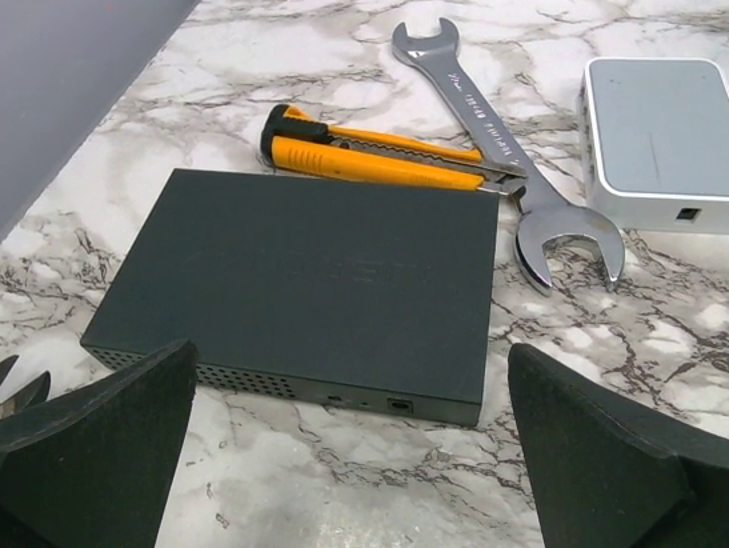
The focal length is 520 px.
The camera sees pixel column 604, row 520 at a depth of 0.086m.
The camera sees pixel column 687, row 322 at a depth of 0.213m.
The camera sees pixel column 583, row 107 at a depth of 0.283m.
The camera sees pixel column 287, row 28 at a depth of 0.373m.
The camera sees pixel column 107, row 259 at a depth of 0.266m.
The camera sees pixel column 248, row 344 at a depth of 0.201m.
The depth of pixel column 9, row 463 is 0.073m.
